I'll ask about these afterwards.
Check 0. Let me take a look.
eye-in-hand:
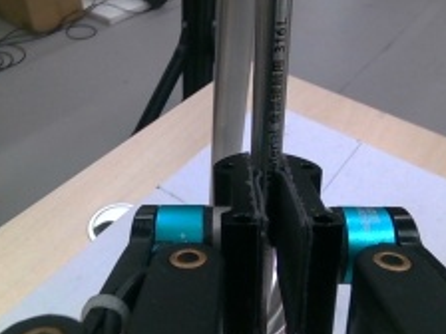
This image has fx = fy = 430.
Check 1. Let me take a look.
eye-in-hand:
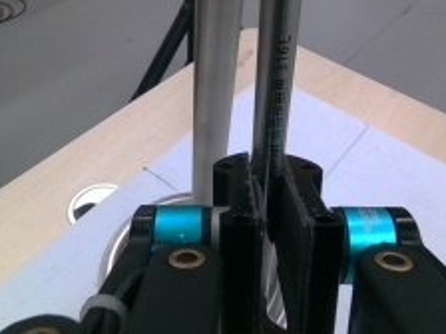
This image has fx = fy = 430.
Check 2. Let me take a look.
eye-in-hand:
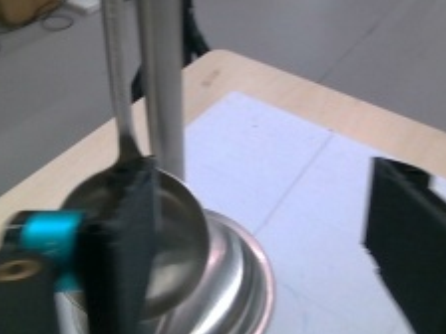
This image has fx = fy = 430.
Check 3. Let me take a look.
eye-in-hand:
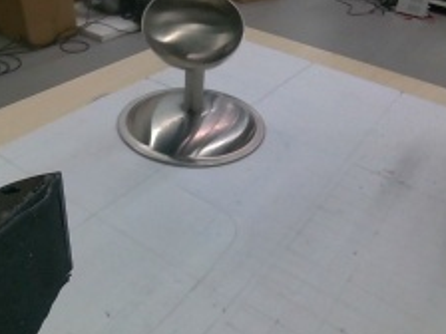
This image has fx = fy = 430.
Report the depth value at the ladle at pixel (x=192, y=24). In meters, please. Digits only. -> 0.336
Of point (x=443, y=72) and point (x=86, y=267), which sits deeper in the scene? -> point (x=443, y=72)
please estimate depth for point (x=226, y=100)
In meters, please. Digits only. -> 0.466
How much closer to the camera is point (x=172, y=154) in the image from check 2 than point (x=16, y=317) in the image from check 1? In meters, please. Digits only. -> 0.070
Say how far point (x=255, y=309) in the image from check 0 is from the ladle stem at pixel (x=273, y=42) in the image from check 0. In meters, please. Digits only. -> 0.055
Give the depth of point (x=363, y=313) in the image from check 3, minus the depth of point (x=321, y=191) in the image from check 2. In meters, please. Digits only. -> -0.123
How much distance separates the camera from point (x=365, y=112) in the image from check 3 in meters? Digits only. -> 0.496
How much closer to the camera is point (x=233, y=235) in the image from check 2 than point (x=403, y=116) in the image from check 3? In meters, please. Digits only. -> 0.153
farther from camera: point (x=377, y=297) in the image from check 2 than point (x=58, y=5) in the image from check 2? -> nope
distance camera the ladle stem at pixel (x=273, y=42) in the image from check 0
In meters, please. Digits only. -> 0.093
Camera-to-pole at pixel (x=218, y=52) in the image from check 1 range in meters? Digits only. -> 0.169
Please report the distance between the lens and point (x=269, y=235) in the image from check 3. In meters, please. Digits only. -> 0.325
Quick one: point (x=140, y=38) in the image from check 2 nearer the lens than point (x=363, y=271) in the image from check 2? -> yep
